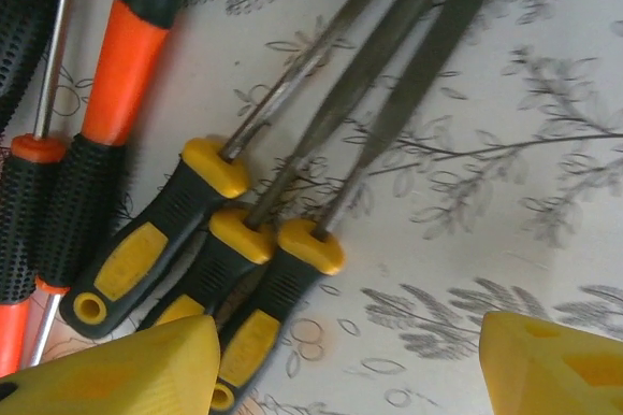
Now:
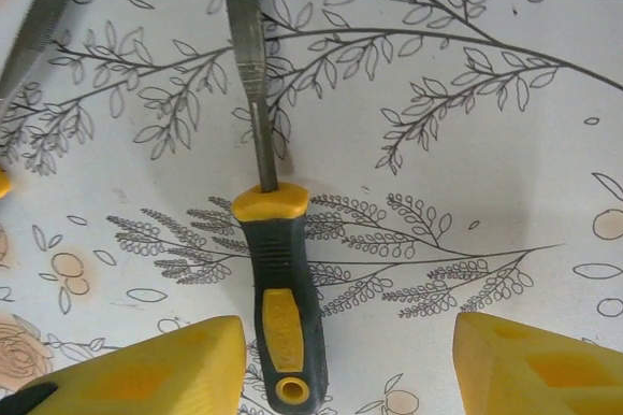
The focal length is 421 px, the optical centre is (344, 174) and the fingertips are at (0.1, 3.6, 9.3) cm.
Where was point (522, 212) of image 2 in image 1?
out of view
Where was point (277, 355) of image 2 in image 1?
out of view
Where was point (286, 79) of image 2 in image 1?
[584, 175]
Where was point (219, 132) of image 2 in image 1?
[503, 219]
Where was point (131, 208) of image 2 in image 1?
[390, 282]
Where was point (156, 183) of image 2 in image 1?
[423, 261]
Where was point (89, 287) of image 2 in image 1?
[323, 354]
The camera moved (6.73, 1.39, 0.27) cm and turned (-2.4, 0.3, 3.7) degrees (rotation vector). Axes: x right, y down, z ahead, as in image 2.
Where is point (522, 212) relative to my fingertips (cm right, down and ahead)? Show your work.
Same point in image 1: out of view, so can't triangulate
Depth ≈ 9.8 cm
Right of the camera = (x - centre x) × depth / focal length = (522 - 344) × 9.8 / 421 = 4.1 cm
Down from the camera = (y - centre y) × depth / focal length = (212 - 174) × 9.8 / 421 = 0.9 cm
Offset = (right, down, depth) - fingertips = (4.1, 0.9, 9.8) - (0.1, 3.6, 9.3) = (4.0, -2.7, 0.5) cm
Between the fingers? no
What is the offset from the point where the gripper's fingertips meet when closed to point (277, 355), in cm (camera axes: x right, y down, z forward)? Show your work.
Same point in image 1: out of view, so can't triangulate
Depth ≈ 10.3 cm
Right of the camera = (x - centre x) × depth / focal length = (277 - 344) × 10.3 / 421 = -1.6 cm
Down from the camera = (y - centre y) × depth / focal length = (355 - 174) × 10.3 / 421 = 4.4 cm
Offset = (right, down, depth) - fingertips = (-1.6, 4.4, 10.3) - (0.1, 3.6, 9.3) = (-1.7, 0.8, 1.0) cm
Between the fingers? maybe
